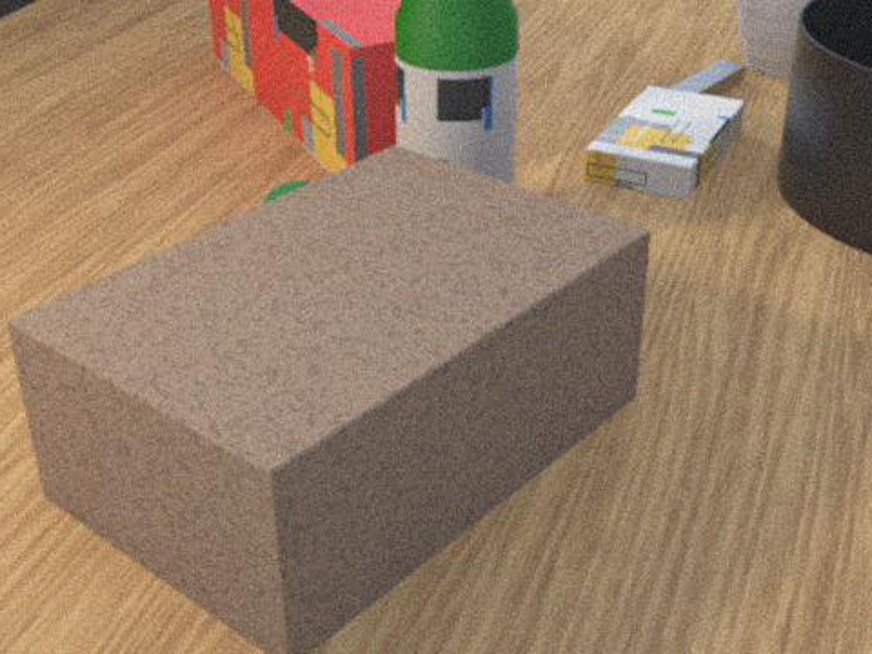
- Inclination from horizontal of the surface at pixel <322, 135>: 90 degrees
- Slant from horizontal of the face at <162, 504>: 90 degrees
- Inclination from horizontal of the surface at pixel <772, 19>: 80 degrees
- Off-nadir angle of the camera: 59 degrees
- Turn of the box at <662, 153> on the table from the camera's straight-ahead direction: 27 degrees
